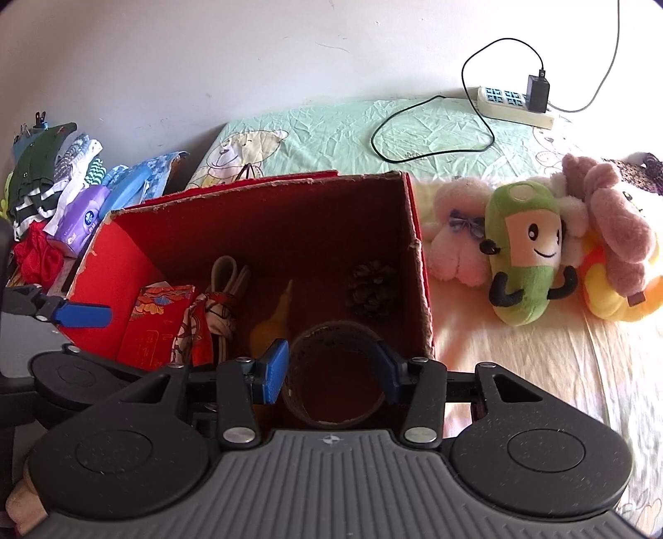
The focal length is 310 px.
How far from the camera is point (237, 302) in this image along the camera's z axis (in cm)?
29.6

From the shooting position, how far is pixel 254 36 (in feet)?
1.505

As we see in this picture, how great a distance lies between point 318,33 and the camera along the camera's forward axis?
0.456m

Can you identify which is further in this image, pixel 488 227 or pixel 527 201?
pixel 488 227

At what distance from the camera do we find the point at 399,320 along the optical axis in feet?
0.921

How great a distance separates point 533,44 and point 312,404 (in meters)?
0.724

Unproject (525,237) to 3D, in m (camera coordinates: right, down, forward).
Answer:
(0.158, -0.026, 0.218)

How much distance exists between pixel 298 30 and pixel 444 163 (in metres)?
0.373

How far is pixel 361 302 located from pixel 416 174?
23.3 centimetres

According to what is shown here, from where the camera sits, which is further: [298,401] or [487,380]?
[298,401]

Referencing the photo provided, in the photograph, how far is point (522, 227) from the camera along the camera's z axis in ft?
0.722

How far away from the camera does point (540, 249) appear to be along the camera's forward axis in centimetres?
21.4

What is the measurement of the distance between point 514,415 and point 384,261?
0.244 metres

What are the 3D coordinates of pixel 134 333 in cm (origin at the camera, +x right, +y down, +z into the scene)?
(-20.5, 6.7, 26.8)

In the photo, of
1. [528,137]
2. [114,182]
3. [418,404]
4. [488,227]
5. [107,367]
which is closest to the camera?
[418,404]

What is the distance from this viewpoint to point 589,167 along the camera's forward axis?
0.214 metres

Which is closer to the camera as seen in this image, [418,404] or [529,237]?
[418,404]

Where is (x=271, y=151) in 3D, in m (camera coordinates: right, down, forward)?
(-0.107, -0.203, 0.501)

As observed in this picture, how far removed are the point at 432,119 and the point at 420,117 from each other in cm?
2.3

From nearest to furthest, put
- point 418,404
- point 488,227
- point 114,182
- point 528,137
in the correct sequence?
1. point 418,404
2. point 488,227
3. point 528,137
4. point 114,182

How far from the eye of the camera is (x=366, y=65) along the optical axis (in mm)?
507

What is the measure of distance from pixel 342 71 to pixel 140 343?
574 mm

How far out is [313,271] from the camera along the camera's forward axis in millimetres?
328
